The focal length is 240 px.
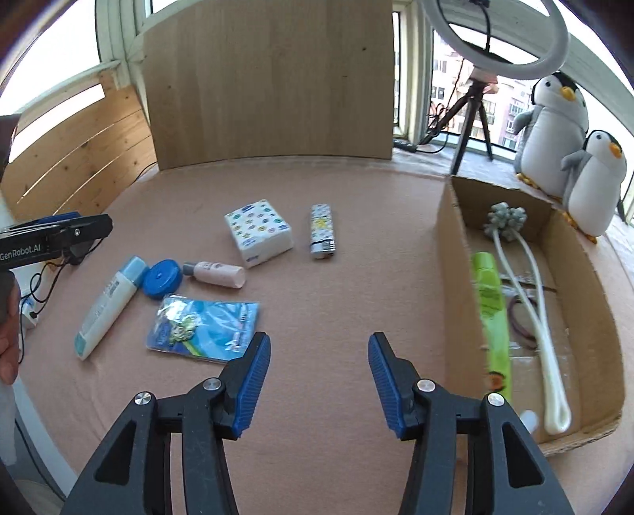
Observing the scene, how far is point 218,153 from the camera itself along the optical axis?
44.3 centimetres

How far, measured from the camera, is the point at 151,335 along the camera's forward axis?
0.621 feet

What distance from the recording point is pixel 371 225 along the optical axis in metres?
0.270

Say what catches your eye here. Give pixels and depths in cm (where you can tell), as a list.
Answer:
- green tube (493, 317): 15.8 cm
- cardboard box (594, 317)

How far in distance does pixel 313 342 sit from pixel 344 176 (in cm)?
26.3

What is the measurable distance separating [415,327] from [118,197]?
67.8 centimetres

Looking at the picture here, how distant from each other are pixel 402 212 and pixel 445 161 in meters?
0.217

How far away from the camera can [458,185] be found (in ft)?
0.732

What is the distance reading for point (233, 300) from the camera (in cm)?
21.8

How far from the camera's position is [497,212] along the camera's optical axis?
205mm

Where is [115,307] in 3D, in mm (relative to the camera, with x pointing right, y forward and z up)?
(-222, 200, -35)

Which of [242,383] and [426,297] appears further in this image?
[426,297]

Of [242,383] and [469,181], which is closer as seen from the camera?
[242,383]

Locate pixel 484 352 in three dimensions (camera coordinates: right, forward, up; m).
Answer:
(0.087, 0.101, -0.040)

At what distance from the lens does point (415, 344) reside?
0.176m

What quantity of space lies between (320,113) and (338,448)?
45.6 centimetres

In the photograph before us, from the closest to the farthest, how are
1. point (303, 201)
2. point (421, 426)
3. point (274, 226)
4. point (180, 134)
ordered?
point (421, 426) → point (274, 226) → point (303, 201) → point (180, 134)

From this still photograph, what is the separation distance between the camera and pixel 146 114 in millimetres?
452
